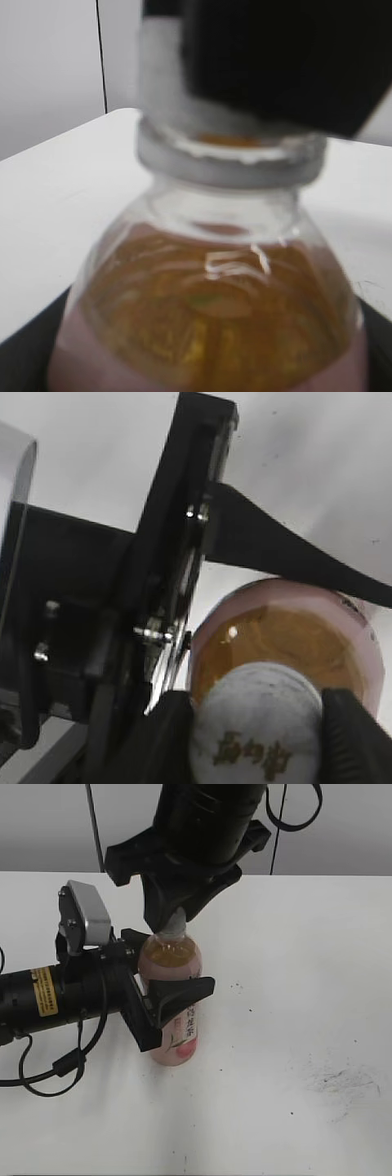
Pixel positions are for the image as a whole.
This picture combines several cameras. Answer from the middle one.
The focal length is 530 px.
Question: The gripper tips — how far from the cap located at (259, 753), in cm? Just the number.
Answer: 1.7

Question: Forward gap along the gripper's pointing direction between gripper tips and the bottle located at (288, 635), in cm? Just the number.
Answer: 2.8

